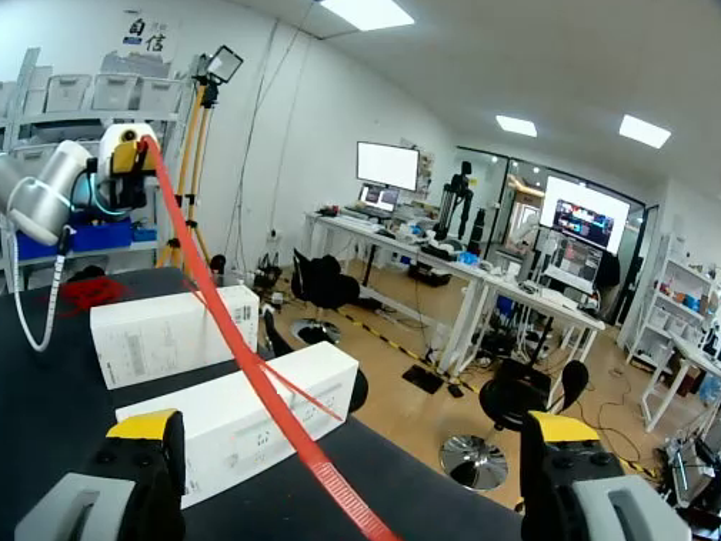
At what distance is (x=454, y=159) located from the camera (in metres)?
5.672

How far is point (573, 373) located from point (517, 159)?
17.274ft

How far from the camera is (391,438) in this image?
1.300 metres

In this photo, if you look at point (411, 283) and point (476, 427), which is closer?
point (476, 427)

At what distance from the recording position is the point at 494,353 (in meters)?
2.294

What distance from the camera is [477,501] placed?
275 mm

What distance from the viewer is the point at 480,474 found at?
1.095m

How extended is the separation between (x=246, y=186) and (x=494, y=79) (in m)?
2.932

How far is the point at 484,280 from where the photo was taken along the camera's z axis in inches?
63.23

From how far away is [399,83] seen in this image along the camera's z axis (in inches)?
142.64

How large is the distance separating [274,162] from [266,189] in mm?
286

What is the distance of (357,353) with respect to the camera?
78.96 inches

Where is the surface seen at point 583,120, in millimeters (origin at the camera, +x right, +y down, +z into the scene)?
(2723, -1877, 2587)

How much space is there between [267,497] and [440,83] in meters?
4.224

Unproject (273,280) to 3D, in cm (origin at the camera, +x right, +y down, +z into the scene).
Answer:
(-80.4, 8.8, 270.4)

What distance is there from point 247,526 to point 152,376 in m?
0.273

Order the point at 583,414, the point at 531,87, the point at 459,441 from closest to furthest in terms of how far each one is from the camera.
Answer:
the point at 459,441
the point at 583,414
the point at 531,87

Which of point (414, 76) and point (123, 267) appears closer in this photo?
point (123, 267)

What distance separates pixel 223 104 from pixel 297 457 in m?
2.708

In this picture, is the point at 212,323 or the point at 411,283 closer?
the point at 212,323

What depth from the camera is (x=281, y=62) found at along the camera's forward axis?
2373mm

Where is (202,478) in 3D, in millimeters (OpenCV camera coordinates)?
(-152, 198, 208)

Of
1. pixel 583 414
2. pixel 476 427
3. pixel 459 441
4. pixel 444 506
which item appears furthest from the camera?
pixel 583 414
